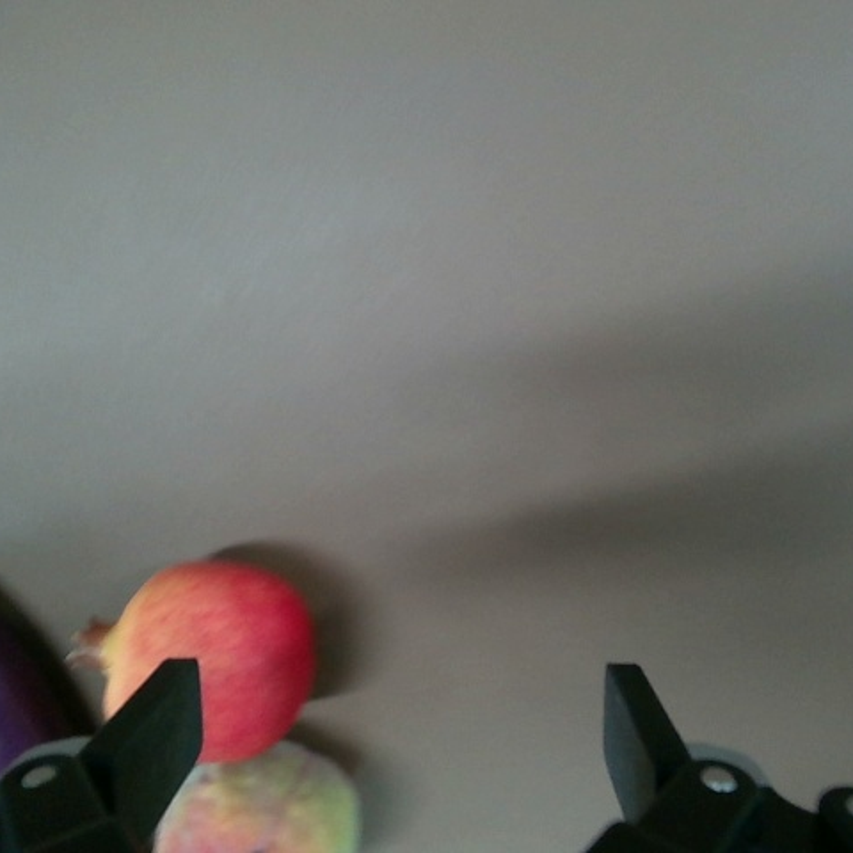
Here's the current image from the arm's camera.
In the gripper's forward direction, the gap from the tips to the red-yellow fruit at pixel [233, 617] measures 7.6 centimeters.
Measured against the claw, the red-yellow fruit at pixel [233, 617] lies left.
